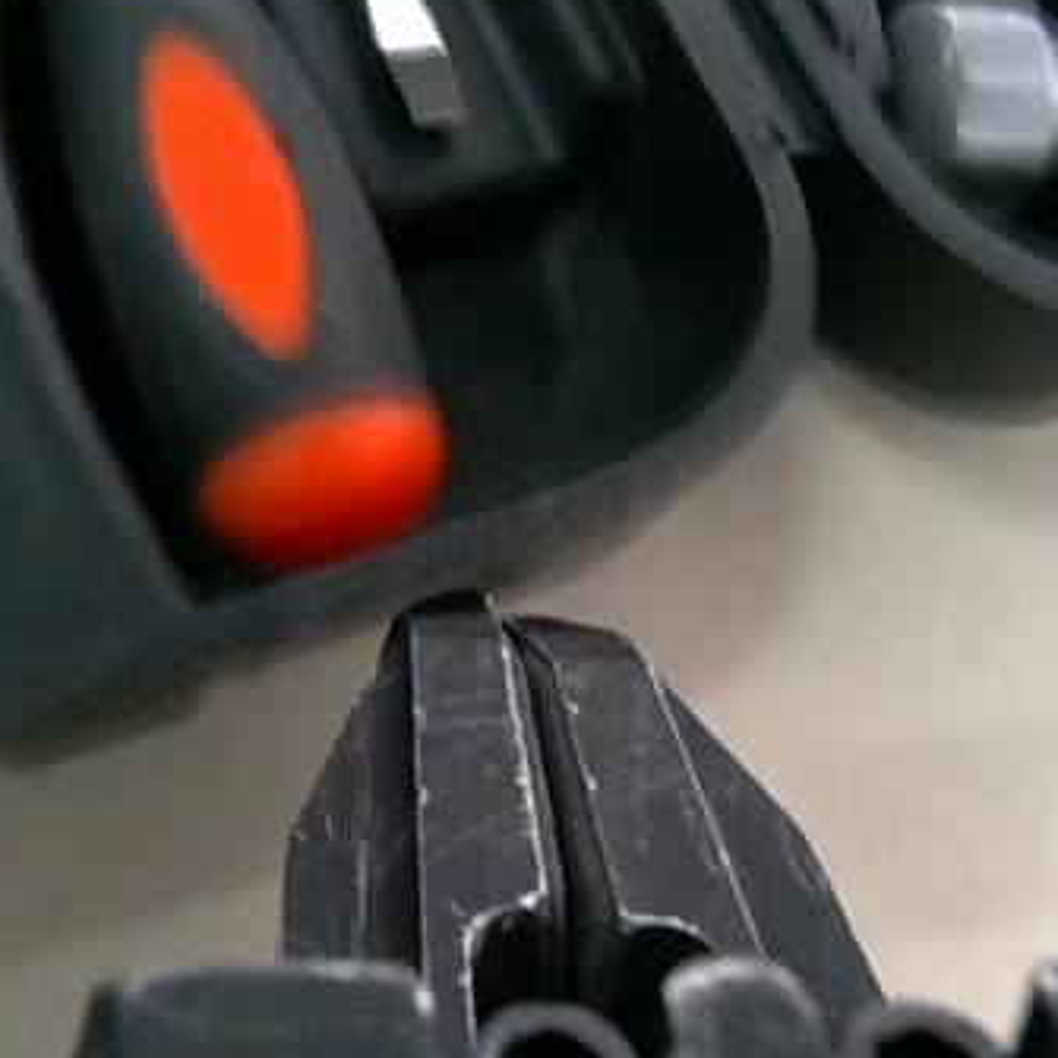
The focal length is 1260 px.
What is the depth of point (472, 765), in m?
0.074
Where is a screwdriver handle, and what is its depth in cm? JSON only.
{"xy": [219, 200], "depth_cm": 10.9}
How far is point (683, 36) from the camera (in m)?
0.124
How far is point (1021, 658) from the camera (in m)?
0.127
